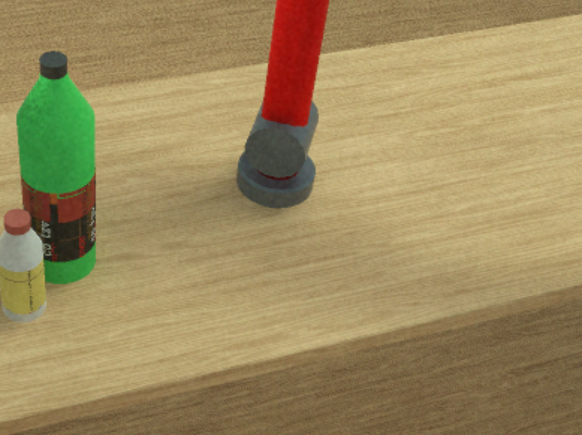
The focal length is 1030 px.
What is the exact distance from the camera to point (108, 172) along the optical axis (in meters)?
1.427

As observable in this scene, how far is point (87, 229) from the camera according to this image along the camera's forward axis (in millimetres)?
1230

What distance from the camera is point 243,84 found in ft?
5.286

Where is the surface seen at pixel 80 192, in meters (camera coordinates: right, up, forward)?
(-0.244, 0.030, 1.177)

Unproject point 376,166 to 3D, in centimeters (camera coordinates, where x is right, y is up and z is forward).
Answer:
(12.1, 7.3, 150.7)

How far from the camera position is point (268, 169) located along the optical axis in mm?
1379

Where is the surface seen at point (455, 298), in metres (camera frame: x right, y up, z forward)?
(0.207, -0.103, 1.340)

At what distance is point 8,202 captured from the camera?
1360 mm

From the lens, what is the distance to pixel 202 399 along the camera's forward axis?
7.491 feet

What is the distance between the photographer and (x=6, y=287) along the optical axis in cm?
117.9

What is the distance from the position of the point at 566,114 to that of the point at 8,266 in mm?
924

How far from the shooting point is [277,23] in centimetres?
125.3

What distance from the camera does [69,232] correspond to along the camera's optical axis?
1210mm
